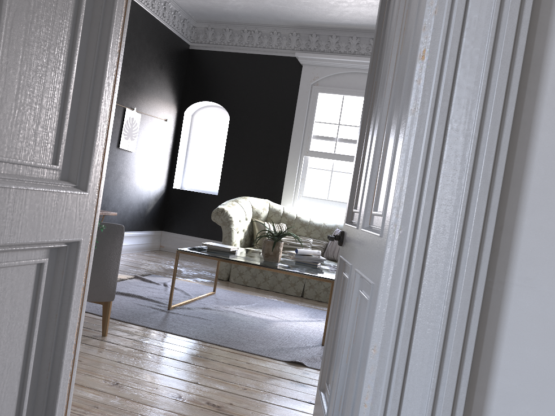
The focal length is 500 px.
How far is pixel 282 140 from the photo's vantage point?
8.07 metres

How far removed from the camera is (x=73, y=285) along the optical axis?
1.73 meters

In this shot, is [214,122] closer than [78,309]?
No

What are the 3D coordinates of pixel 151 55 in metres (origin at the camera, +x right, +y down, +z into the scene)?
(-1.87, -2.26, 7.43)

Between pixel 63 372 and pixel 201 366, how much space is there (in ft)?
5.08

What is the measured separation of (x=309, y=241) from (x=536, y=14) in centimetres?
609

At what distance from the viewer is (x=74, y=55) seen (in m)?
1.62

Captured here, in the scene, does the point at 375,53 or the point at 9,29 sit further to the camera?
the point at 375,53

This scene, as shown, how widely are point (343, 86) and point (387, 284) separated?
285 inches

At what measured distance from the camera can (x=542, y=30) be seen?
822 mm

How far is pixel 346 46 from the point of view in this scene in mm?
7802

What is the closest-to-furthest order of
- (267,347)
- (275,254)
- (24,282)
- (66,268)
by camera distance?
(24,282) < (66,268) < (267,347) < (275,254)

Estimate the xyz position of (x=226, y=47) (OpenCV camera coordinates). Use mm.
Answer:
(-843, -2667, 8332)

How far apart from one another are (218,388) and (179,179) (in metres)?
6.20

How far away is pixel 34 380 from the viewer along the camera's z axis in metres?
1.67

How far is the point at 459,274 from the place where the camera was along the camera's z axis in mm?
804

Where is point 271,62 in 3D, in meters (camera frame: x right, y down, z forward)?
(-0.10, -2.36, 8.16)

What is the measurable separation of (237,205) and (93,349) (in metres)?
3.86

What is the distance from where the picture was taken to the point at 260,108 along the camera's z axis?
818cm

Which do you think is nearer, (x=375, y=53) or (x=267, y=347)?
(x=375, y=53)

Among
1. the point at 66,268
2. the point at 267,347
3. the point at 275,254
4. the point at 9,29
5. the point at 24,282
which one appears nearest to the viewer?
the point at 9,29

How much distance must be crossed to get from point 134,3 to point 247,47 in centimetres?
202

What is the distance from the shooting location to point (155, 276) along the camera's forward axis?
236 inches
